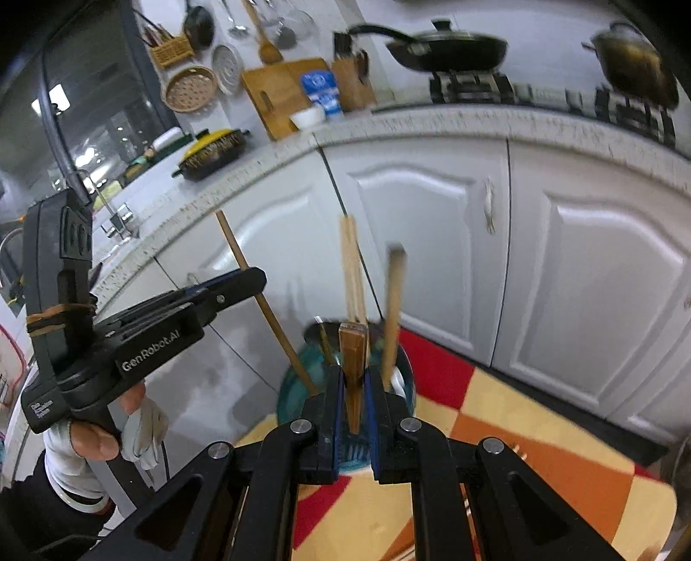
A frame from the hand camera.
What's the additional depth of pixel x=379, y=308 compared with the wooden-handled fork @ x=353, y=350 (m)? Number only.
0.87
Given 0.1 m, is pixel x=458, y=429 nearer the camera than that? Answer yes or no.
No
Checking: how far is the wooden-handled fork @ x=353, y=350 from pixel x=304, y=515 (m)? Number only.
0.26
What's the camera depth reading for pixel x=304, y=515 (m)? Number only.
0.23
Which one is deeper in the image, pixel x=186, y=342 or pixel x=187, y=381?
pixel x=187, y=381
